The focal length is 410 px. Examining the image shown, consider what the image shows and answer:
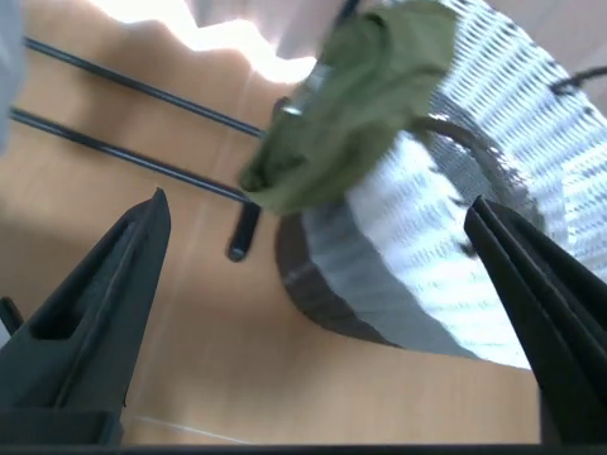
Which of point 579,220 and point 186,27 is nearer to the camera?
point 579,220

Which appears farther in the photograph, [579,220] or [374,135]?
[579,220]

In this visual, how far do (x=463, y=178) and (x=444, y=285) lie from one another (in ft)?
1.088

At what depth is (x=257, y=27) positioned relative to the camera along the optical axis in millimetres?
882

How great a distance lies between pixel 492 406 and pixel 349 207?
611 millimetres

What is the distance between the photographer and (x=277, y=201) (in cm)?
46.2

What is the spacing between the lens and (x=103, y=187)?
0.703 m

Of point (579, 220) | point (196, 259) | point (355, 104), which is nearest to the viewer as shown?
point (355, 104)

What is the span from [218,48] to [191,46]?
0.188 ft

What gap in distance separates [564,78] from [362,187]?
0.322 m

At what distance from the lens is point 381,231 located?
45.5 cm

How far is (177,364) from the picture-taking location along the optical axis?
2.147ft

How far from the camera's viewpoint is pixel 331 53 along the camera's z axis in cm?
36.3

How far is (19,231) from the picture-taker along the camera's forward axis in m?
0.635

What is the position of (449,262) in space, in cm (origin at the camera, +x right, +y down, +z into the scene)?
(14.4, 3.5, 39.8)

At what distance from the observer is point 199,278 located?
71.0 cm

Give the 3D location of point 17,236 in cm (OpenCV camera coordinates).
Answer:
(-45.6, 1.5, 63.1)

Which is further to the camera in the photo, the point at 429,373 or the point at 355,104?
the point at 429,373

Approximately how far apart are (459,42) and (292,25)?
0.399m

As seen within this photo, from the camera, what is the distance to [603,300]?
0.406ft

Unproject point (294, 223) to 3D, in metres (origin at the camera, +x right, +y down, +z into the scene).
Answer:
(-0.013, -0.006, 0.670)

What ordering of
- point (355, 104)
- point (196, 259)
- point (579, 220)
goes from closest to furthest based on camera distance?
point (355, 104)
point (579, 220)
point (196, 259)

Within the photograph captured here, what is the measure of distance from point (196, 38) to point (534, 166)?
2.339ft
